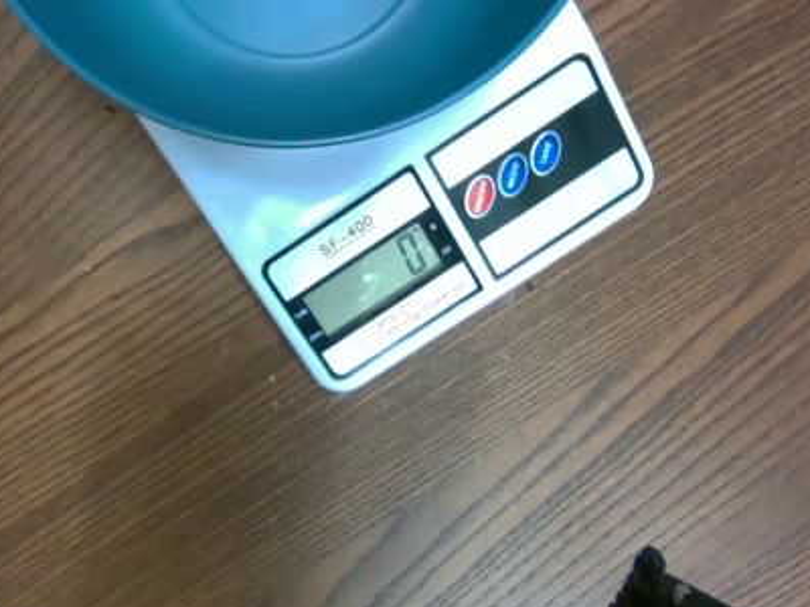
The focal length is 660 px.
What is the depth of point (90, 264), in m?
0.268
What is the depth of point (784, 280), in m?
0.274
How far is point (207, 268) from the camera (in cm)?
26.9
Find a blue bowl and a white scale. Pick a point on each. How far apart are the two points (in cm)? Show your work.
Blue bowl: pixel (254, 71), depth ≈ 22.4 cm
White scale: pixel (387, 229), depth ≈ 24.8 cm
Offset in the image plane ≈ 6.9 cm
Depth offset = 24.8 - 22.4 = 2.4 cm
Distance = sqrt(offset in the image plane^2 + depth offset^2) = sqrt(6.9^2 + 2.4^2) = 7.3 cm
